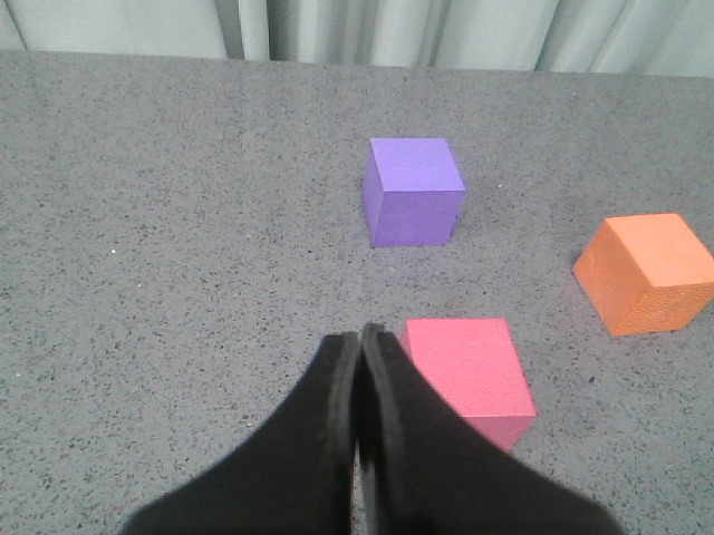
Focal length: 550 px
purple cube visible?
yes
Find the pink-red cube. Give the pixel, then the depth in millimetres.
(469, 375), 291 millimetres
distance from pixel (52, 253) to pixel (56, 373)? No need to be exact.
99 millimetres
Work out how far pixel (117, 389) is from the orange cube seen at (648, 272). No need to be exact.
337 millimetres
